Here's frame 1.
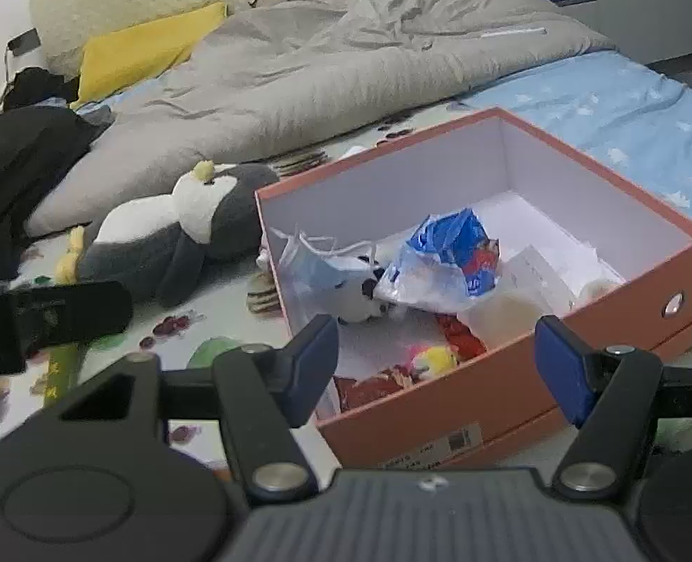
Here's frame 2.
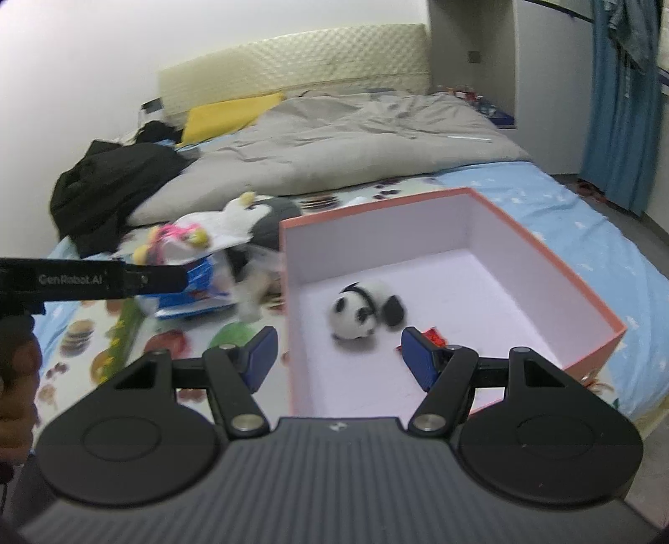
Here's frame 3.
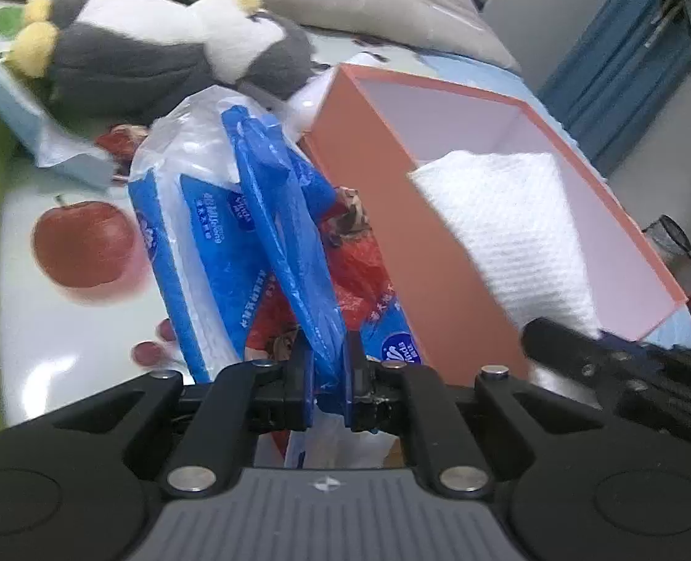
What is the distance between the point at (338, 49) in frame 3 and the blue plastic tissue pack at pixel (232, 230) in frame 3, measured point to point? Looks like 25.1 inches.
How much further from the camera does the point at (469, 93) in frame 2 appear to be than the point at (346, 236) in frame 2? 48.8 inches, approximately.
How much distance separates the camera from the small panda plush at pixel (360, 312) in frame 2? The camera is 14.3 inches from the small panda plush at pixel (360, 312) in frame 2.
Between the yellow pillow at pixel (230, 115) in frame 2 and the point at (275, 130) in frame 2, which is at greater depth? The farther one is the yellow pillow at pixel (230, 115) in frame 2.
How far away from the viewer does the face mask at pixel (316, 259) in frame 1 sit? That's 16.6 inches.
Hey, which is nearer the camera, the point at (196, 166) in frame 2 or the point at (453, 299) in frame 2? The point at (453, 299) in frame 2.
